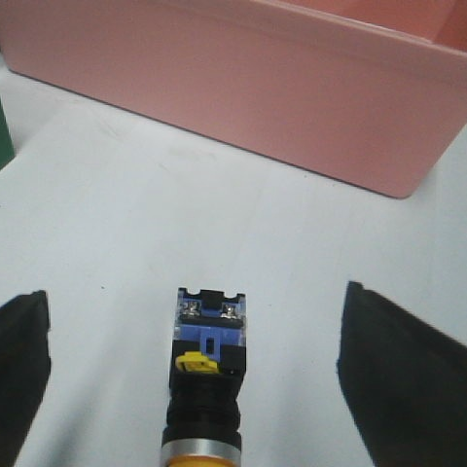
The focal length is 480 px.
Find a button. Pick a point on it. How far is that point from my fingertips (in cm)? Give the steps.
Where the fingertips would meet: pixel (192, 350), depth ≈ 11.6 cm
Button: pixel (205, 380), depth ≈ 18.1 cm
Forward = object depth − fingertip depth = 18.1 − 11.6 = 6.5 cm
Right of the fingertips ≈ 0.5 cm
Down from the fingertips ≈ 3.0 cm
Straight-line distance = √(forward² + right² + down²) = √(6.5² + 0.5² + 3.0²) = 7.2 cm
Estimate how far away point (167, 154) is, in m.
0.30
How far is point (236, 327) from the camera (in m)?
0.19
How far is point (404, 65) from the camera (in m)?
0.23
